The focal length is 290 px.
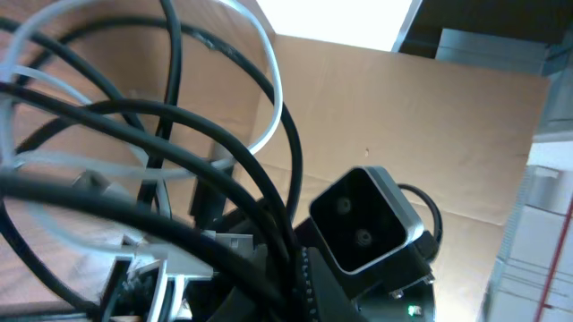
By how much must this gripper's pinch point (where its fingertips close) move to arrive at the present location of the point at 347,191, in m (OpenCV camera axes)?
(0.030, -0.019, 0.047)

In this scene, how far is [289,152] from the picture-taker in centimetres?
91.5

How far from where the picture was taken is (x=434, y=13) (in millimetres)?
2130

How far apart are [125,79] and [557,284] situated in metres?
3.151

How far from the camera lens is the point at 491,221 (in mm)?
805

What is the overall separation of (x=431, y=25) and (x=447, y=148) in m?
1.765

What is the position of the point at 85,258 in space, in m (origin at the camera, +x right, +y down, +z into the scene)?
(-0.285, 0.137, 0.403)

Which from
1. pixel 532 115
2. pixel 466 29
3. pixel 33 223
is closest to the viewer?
pixel 33 223

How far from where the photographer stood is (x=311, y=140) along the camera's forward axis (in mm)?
897

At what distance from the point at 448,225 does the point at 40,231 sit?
900mm

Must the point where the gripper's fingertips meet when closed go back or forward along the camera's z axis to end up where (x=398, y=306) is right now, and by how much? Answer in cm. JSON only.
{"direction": "forward", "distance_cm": 9.8}

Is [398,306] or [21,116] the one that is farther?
[21,116]

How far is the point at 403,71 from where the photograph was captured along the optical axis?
84.0 cm

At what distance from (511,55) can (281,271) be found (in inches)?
110.25

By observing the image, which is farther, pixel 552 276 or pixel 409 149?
pixel 552 276

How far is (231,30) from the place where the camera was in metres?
0.622

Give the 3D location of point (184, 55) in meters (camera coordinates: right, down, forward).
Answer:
(-0.179, -0.184, 0.499)

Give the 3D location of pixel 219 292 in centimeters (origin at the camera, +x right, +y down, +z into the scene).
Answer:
(-3.7, 7.1, 15.7)

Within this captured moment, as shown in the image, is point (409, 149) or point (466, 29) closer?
point (409, 149)

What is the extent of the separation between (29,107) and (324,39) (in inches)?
30.10

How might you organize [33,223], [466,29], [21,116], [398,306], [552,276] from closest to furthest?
[398,306] < [21,116] < [33,223] < [466,29] < [552,276]

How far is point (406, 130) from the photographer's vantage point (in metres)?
0.843

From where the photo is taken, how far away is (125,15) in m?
0.365

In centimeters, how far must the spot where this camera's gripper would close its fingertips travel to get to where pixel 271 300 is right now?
2.7

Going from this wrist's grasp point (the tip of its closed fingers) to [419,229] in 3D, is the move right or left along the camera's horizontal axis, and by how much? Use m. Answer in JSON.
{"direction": "right", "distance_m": 0.059}

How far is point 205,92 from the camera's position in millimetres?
598

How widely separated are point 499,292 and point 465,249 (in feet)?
7.074
